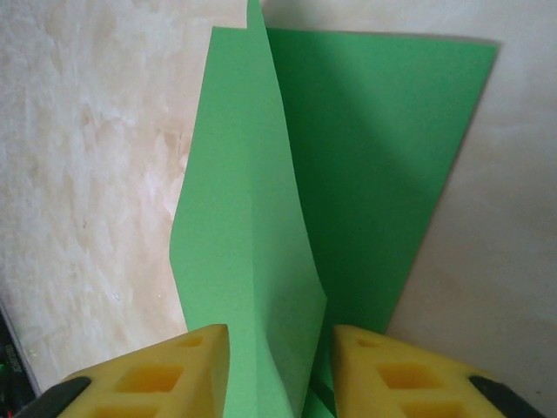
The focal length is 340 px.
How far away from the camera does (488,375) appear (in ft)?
0.21

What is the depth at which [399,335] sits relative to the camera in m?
0.09

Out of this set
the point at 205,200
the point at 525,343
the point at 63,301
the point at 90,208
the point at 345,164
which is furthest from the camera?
the point at 63,301

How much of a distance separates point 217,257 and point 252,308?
0.03 meters

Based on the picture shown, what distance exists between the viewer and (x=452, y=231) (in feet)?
0.26

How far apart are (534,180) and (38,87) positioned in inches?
12.70

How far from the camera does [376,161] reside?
8.9cm

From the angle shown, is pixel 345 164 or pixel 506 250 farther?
pixel 345 164

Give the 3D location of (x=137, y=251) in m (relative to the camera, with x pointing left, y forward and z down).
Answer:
(0.073, 0.176, 0.020)

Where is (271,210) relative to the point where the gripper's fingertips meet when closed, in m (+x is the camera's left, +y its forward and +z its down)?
(0.003, 0.010, -0.036)

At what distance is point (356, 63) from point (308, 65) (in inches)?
0.63

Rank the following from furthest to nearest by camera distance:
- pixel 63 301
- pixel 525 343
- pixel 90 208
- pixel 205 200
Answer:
pixel 63 301, pixel 90 208, pixel 205 200, pixel 525 343

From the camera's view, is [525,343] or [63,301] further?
[63,301]

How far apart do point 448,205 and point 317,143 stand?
40 millimetres

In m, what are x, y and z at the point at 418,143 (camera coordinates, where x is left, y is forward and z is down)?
(-0.033, 0.081, -0.017)

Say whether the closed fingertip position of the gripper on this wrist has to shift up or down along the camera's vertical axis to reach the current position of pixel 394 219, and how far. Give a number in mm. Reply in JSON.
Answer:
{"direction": "up", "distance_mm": 34}

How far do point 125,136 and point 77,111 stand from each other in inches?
2.67

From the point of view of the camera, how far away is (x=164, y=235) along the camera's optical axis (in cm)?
15.8

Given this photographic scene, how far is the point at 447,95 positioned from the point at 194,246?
0.352ft

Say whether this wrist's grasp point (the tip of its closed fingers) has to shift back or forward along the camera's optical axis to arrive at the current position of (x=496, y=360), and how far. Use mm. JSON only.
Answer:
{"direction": "back", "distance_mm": 19}

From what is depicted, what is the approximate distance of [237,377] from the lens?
0.13m

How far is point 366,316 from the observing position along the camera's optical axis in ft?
0.31

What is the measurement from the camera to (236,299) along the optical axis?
12.8 cm

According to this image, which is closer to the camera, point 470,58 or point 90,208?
point 470,58

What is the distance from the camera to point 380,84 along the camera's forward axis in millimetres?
86

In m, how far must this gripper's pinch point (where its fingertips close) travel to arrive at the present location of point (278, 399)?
0.03

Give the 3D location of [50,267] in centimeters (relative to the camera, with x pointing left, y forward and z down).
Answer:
(18.4, 27.2, 4.4)
